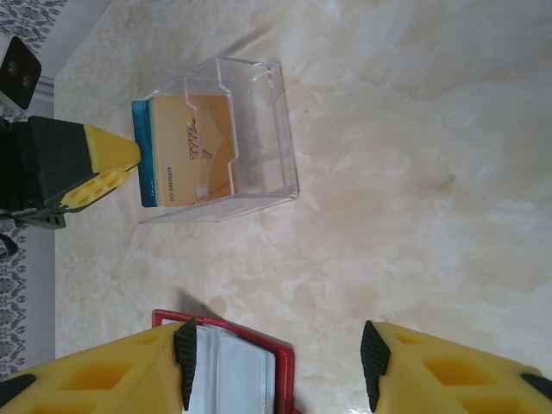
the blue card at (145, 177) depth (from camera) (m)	0.252
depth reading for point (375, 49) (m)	0.203
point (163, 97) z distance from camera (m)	0.259
